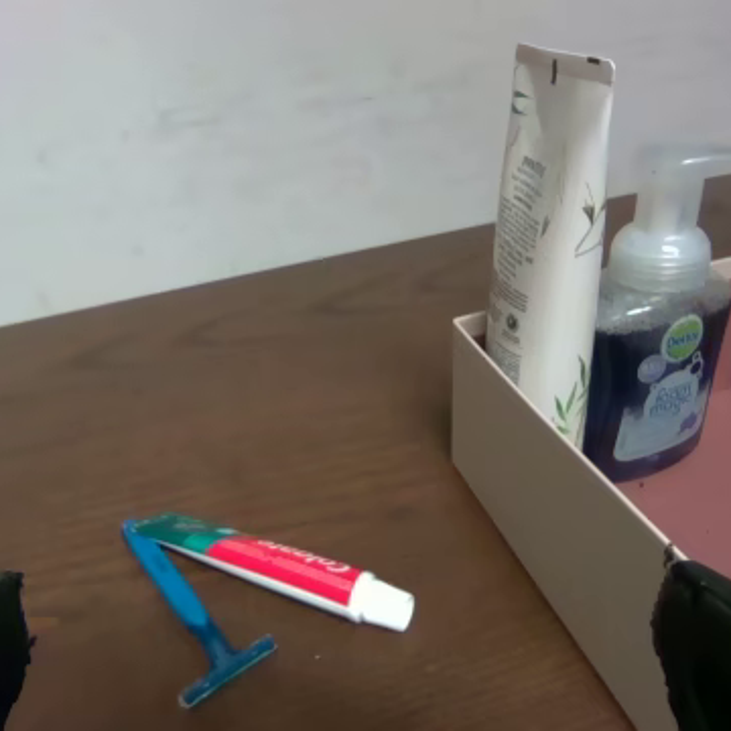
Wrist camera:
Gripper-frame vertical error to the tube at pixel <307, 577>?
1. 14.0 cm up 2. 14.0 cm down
2. 14.0 cm down
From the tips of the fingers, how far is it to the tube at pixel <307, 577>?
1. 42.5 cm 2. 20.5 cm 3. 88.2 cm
2. 20.5 cm
